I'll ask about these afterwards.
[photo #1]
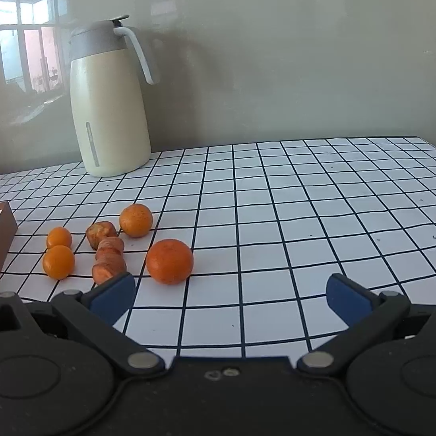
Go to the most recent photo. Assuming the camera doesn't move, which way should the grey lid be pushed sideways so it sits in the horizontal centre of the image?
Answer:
Right.
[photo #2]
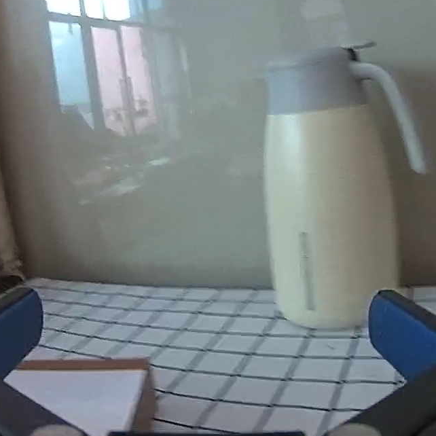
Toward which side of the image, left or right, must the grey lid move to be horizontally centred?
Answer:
Left.
